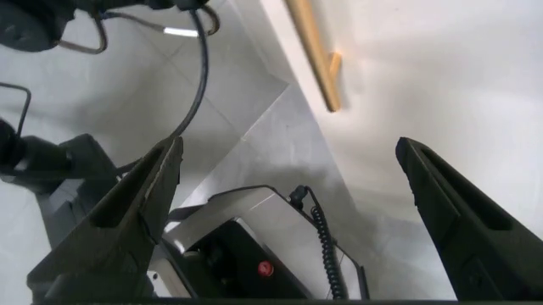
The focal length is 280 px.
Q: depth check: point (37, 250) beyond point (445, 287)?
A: yes
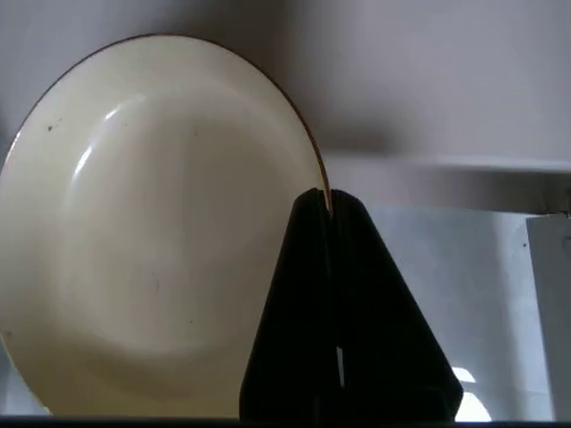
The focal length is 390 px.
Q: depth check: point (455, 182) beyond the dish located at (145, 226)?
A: yes
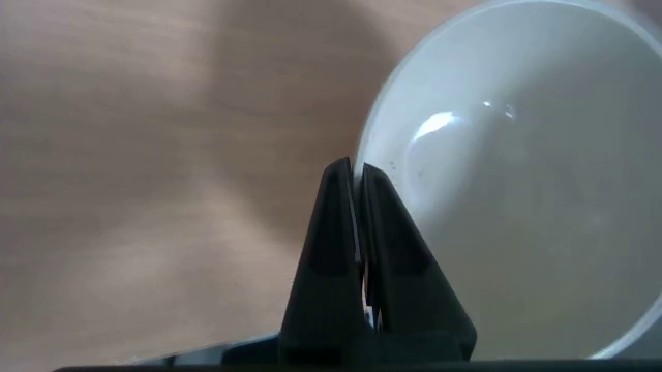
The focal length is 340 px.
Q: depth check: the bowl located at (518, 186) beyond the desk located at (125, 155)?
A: yes
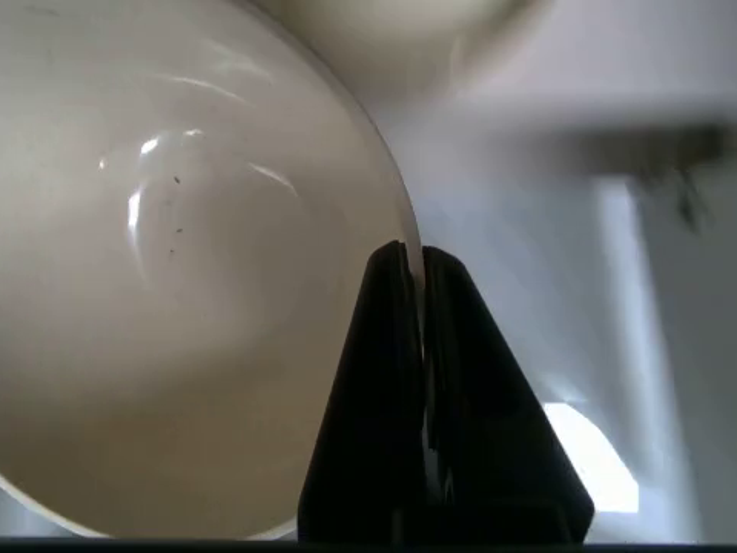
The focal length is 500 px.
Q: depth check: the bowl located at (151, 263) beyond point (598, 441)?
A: no
